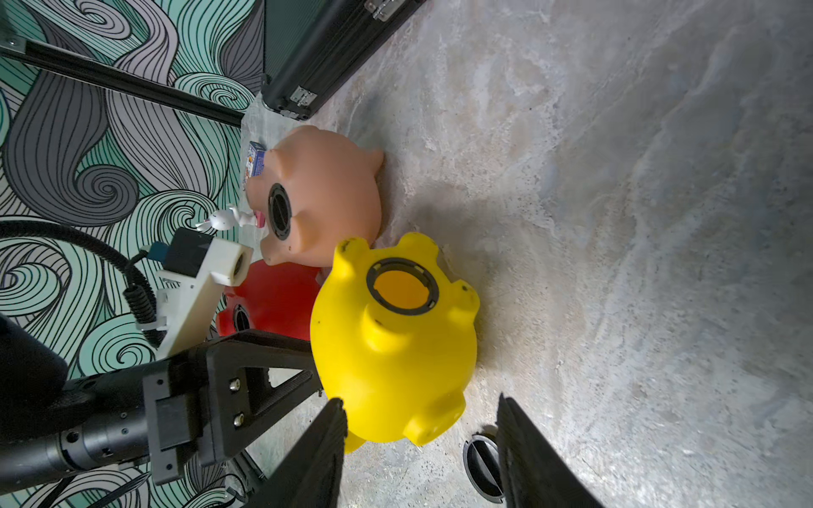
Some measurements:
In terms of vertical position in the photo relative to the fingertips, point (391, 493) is further down.
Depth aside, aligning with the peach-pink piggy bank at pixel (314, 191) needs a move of 7.7 centimetres left and 2.8 centimetres up.
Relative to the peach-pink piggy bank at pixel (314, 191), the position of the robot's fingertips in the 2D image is lower.
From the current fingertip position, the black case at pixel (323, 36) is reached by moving 9.3 centimetres left, 14.0 centimetres up and 28.0 centimetres forward.
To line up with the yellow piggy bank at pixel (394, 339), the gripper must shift left.
